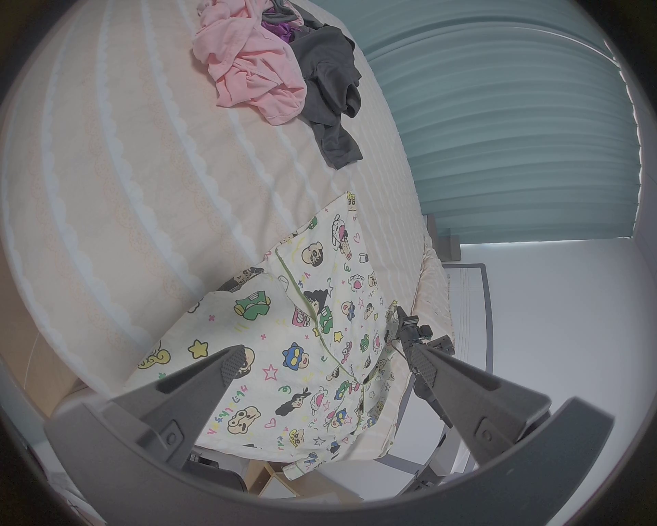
Operator: In this image, is pixel (340, 298) over 450 mm away from the camera? Answer yes or no.
Robot: no
Operator: How far is pixel (176, 314) from where the picture was taken?
Robot: 139 mm
Operator: Tell me the distance from the viewpoint to pixel (308, 154).
Robot: 290 mm
Operator: How do pixel (355, 356) and pixel (475, 247) compare, which is closer to the camera?
Robot: pixel (355, 356)
Operator: distance from pixel (176, 314) to pixel (355, 356)?
Robot: 367 mm
Operator: Which is nearer in depth, pixel (308, 106) or pixel (427, 227)?
Robot: pixel (308, 106)
Operator: Pixel (427, 227) from pixel (308, 154), distance?
Robot: 1477 mm
